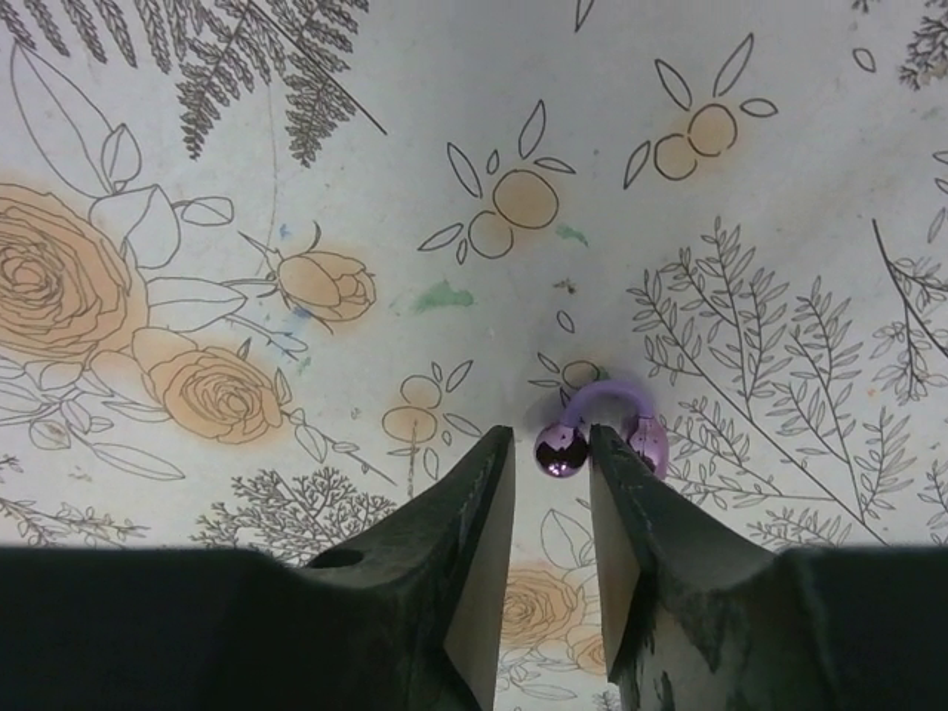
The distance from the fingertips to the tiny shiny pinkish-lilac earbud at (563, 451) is 0.5 cm.
